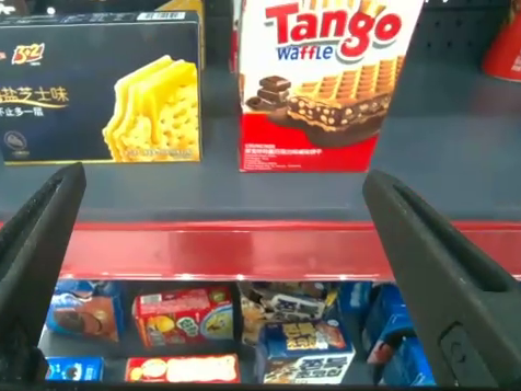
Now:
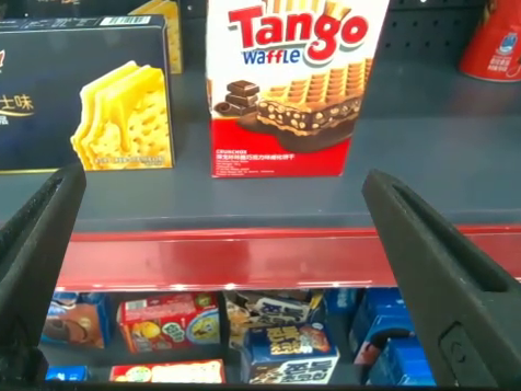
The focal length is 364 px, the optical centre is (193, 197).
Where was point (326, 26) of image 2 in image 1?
[360, 23]
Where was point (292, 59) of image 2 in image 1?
[325, 56]
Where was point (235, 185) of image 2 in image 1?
[262, 179]
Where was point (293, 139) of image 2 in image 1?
[322, 134]
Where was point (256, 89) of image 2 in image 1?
[288, 84]
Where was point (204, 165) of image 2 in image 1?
[231, 159]
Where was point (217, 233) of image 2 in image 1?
[247, 225]
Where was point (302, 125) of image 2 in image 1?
[331, 121]
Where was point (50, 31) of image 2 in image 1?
[90, 25]
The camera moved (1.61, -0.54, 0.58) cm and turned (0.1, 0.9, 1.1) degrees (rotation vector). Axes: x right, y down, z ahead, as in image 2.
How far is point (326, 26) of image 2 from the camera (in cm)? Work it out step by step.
Same point in image 1: (360, 23)
Lens distortion: small
With the camera's turn undone = (360, 23) rotated by (-0.1, -0.9, -1.1) degrees = (350, 22)
Parallax in x = 350 - 326 = 24 px
Pixels from centre = 350 - 193 = 157 px
Depth = (focal length * move right - pixels from centre * move ahead) / parallax = (364 * 1.61 - 157 * 0.58) / 24 = (586.04 - 91.06) / 24 = 494.98 / 24 = 20.6 cm
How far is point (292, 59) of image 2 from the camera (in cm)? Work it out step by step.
Same point in image 1: (325, 56)
Lens distortion: small
With the camera's turn undone = (325, 56) rotated by (-0.1, -0.9, -1.1) degrees = (316, 55)
Parallax in x = 316 - 292 = 24 px
Pixels from centre = 316 - 193 = 123 px
Depth = (focal length * move right - pixels from centre * move ahead) / parallax = (364 * 1.61 - 123 * 0.58) / 24 = (586.04 - 71.34) / 24 = 514.7 / 24 = 21.4 cm
